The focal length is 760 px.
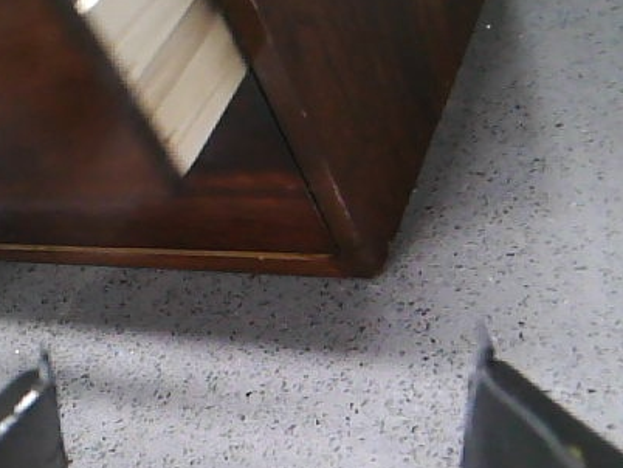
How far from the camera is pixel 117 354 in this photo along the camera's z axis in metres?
0.37

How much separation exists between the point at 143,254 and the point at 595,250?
0.21m

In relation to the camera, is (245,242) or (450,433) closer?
(450,433)

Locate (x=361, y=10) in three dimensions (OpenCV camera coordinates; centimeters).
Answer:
(2.1, -9.5, 32.1)

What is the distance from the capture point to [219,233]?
1.167 ft

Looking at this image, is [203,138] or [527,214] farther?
[527,214]

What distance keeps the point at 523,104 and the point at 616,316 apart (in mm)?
136

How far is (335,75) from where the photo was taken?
301 mm

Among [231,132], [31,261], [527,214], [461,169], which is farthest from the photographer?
[31,261]

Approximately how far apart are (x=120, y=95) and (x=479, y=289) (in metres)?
0.16

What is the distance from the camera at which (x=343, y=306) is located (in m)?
0.34

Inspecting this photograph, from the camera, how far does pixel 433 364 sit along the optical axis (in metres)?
0.30

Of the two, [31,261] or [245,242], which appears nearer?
[245,242]

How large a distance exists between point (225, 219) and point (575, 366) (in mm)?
157

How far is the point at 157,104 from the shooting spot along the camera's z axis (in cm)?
23.6

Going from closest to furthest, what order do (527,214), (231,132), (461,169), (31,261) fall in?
1. (231,132)
2. (527,214)
3. (461,169)
4. (31,261)

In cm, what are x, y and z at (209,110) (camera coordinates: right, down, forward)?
(-3.5, -4.3, 25.9)

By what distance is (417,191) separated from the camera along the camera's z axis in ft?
1.21

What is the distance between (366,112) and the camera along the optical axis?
0.32 metres

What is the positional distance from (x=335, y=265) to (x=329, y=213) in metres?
0.03

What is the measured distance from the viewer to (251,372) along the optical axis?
33.0 centimetres

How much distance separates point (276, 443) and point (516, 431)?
21.6 centimetres

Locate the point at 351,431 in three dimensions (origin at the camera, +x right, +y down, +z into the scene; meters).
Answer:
(0.015, 0.075, 0.293)
